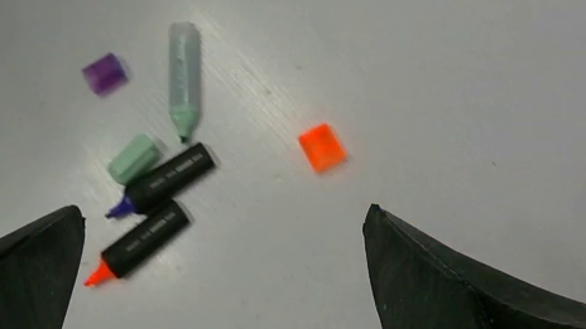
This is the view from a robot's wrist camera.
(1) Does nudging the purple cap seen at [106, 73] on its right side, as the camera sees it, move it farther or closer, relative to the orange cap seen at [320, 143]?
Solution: Farther.
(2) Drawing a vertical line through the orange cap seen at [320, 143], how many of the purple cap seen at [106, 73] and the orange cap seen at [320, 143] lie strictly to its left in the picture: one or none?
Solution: One.
